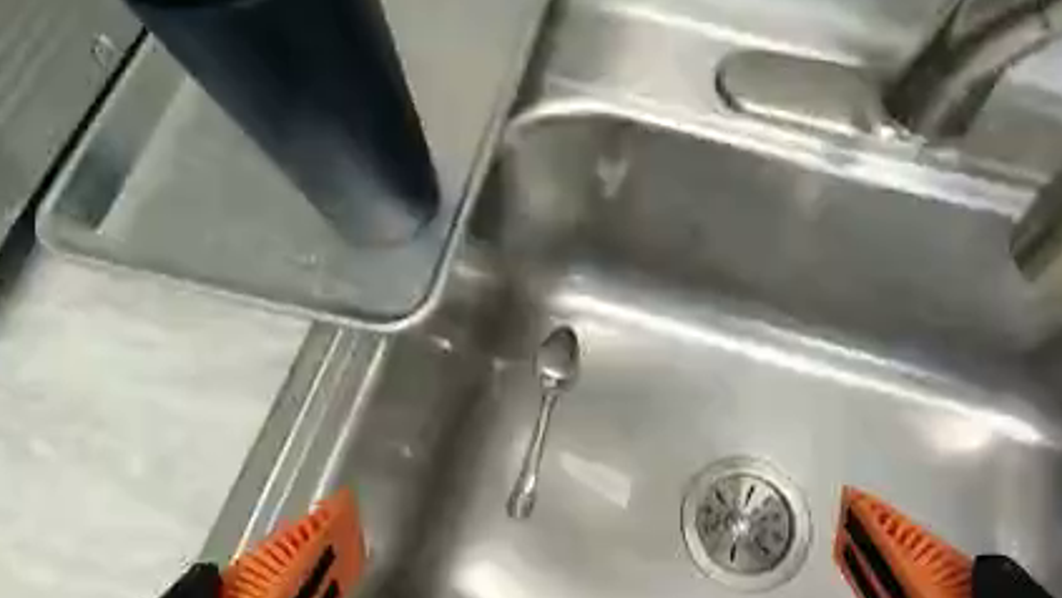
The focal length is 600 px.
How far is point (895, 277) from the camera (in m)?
0.458
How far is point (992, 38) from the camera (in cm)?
28.3
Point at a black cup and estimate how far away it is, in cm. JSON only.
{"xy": [307, 43], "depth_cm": 21.4}
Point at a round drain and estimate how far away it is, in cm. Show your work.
Position in the image: (746, 523)
Edges: (681, 523), (807, 523)
Apparent size = 807 - 681 = 126 px
Actual size ≈ 11.0 cm
Depth = focal length * actual size / apparent size = 600 * 11.0 / 126 = 52.4 cm
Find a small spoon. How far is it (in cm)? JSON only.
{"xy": [548, 390], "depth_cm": 54.4}
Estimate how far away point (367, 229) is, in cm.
33.0
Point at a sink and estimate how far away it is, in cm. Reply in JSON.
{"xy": [844, 433], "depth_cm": 54.2}
